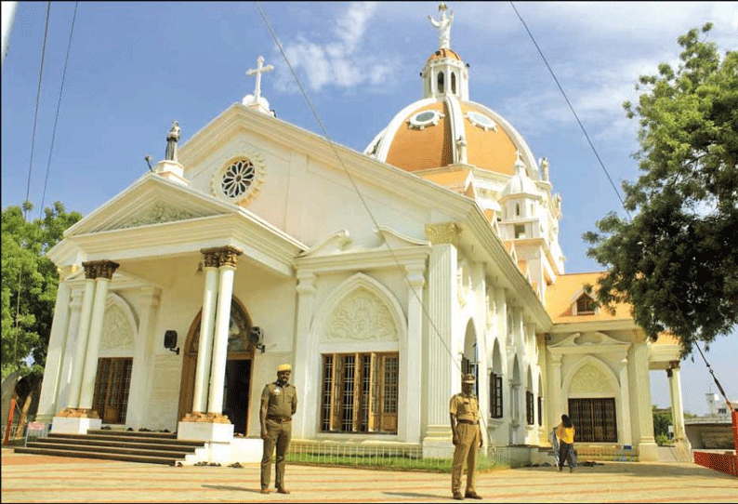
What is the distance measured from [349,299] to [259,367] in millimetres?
2898

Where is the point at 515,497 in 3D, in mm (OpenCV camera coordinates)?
(1951, 3264, 8898)

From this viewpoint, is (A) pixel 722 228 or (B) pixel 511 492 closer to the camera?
(B) pixel 511 492

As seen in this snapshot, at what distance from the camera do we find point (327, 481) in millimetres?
10672

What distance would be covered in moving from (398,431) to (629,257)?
7146mm

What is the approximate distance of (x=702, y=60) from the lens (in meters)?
16.3

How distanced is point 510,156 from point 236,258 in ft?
81.4

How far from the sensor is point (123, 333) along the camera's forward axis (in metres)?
19.2

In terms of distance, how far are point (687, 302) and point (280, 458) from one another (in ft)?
37.9

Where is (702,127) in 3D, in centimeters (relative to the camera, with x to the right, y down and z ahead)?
(729, -271, 1460)

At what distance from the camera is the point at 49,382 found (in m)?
19.0

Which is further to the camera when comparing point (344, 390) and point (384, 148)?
point (384, 148)

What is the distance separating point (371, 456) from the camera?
14875mm

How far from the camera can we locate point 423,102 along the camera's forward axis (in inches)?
1606

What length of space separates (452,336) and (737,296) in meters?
6.33

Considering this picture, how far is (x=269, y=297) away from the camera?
57.3ft

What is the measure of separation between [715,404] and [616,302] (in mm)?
39430

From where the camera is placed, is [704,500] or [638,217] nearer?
[704,500]

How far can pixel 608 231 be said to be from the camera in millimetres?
17734

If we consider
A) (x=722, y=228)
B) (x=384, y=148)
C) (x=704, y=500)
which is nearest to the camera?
(x=704, y=500)

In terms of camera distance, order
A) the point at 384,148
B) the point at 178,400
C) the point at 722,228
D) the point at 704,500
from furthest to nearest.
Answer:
the point at 384,148
the point at 178,400
the point at 722,228
the point at 704,500

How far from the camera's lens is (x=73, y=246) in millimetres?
19578

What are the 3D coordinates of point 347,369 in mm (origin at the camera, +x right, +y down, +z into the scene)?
(-532, 2864, 16266)
